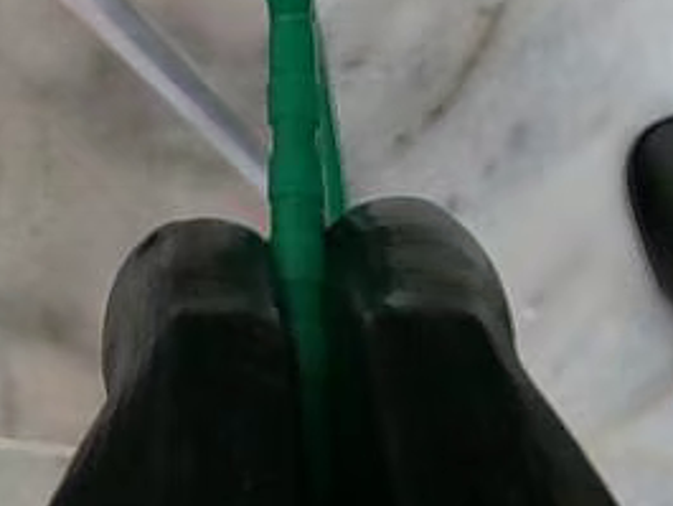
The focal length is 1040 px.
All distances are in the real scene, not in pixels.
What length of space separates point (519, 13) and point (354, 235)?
565 mm

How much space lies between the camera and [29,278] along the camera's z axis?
0.694 m

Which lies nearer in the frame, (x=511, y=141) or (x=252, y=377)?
(x=252, y=377)

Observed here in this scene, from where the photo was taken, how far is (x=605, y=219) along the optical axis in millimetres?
617

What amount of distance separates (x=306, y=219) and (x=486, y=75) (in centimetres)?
55.7

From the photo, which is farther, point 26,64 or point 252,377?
point 26,64

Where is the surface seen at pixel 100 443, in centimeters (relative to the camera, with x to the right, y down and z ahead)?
(-1.6, 1.3, 6.7)

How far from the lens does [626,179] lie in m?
0.615

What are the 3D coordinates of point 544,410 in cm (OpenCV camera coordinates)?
(1.4, 1.0, 7.1)

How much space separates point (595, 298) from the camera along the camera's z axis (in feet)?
2.032

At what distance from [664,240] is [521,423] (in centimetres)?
55.7

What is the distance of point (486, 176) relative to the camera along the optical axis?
0.630 meters

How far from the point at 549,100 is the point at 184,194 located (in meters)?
0.235

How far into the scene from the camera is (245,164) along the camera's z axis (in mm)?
507

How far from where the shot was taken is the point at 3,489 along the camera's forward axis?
69.9 centimetres

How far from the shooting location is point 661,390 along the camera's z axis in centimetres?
61.3

